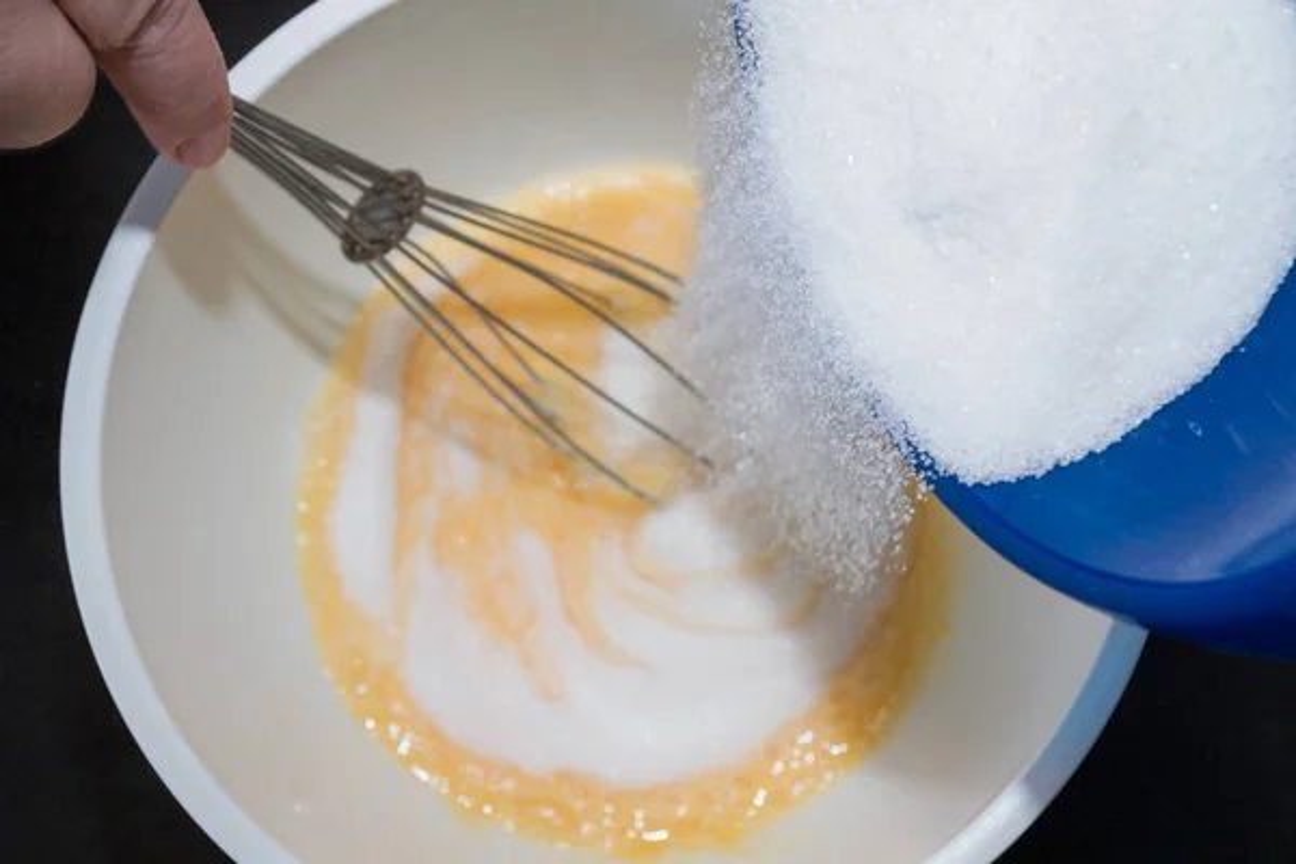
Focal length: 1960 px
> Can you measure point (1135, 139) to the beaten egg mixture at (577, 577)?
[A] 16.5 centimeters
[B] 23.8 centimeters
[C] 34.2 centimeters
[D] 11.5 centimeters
A
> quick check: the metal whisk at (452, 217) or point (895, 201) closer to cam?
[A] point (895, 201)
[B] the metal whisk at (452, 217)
A
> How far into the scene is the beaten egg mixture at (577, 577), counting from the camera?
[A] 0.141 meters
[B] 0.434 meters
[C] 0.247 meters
B
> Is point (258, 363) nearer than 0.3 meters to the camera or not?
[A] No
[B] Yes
A
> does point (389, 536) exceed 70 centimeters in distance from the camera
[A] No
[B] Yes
A
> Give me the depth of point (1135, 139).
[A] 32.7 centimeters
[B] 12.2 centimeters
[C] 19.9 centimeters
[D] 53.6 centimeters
A
